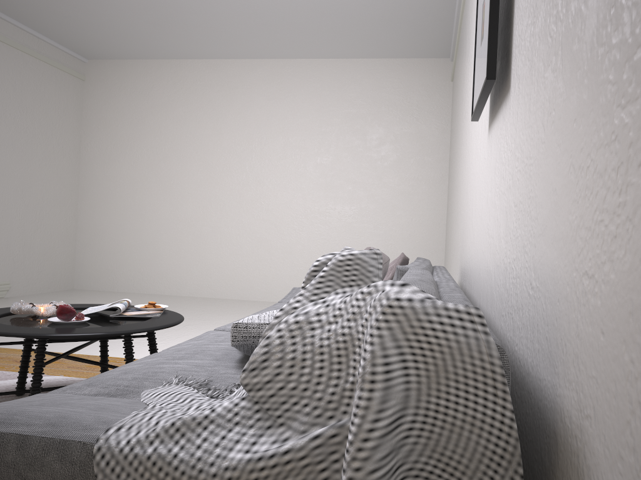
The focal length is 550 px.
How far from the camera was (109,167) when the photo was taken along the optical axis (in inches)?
303

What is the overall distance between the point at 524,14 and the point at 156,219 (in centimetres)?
686

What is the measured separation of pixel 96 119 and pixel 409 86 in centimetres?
433

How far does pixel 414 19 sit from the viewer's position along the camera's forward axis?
582 cm

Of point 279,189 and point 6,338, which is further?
point 279,189

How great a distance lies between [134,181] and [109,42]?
70.9 inches

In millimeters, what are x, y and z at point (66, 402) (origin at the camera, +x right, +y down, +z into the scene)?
(-572, 336, 1148)

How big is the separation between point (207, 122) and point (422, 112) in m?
2.87

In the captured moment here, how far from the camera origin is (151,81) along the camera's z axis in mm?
7599

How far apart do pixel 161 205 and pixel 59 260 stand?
60.1 inches

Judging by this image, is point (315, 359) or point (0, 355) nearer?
point (315, 359)

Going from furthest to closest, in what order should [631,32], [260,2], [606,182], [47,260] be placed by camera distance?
[47,260], [260,2], [606,182], [631,32]

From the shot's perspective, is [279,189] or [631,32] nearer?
[631,32]

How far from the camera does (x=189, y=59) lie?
7.50 m

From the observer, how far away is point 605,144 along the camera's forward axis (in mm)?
702

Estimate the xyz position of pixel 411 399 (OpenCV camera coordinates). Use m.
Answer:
(0.11, 0.24, 0.85)

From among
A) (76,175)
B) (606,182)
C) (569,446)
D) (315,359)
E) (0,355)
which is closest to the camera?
(606,182)

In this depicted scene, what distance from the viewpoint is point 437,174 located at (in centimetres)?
700

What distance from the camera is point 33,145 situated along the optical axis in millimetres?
6832

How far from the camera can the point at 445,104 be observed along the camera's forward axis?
6991mm

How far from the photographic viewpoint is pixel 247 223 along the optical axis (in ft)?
24.2

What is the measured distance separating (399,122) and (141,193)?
364 cm

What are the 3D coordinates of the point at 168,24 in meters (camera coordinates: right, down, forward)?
(-1.98, -2.46, 6.30)
